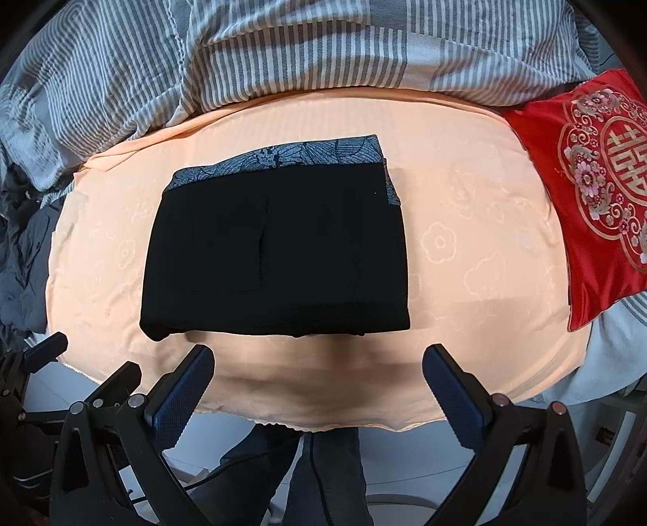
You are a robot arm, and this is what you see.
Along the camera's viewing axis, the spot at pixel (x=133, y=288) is 0.31 m out.
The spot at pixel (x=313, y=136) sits 0.33 m from the camera.
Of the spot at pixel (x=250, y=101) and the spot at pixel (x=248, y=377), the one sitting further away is the spot at pixel (x=250, y=101).
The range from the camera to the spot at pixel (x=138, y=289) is 0.31 m.
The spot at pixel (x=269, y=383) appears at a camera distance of 0.28 m.
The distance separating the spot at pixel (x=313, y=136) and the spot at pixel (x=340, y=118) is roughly 0.06 m.
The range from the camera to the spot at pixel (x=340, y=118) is 0.33 m.
